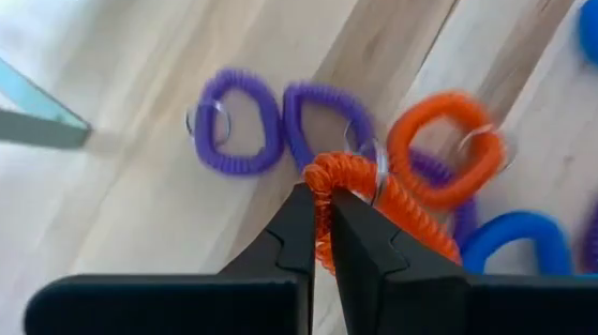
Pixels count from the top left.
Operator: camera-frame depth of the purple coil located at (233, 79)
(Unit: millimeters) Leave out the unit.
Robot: 181
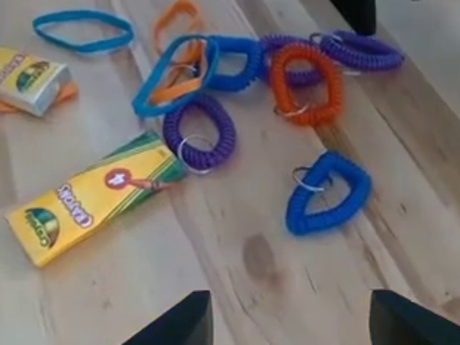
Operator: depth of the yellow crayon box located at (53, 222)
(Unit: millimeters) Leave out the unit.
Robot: 258
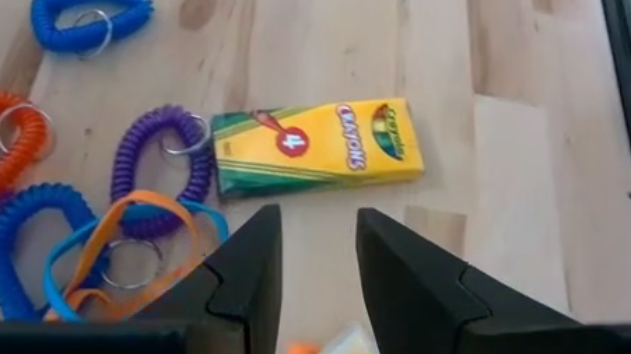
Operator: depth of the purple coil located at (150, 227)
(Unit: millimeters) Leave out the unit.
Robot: 187
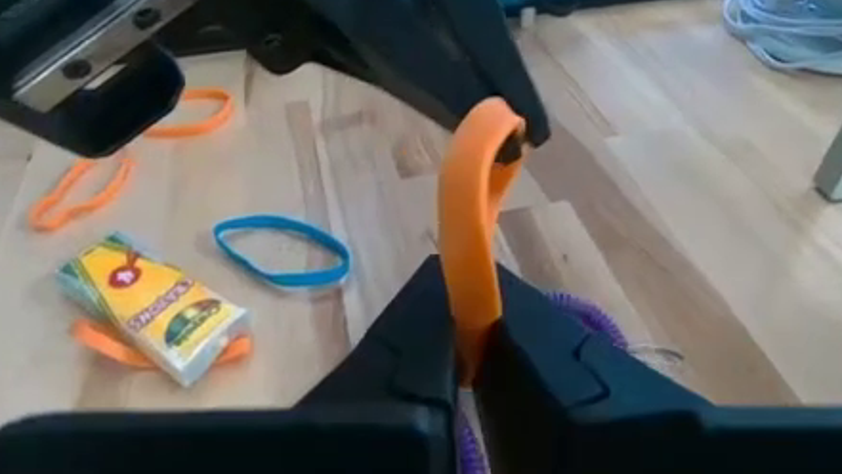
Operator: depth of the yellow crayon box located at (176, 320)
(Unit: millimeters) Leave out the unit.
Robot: 269
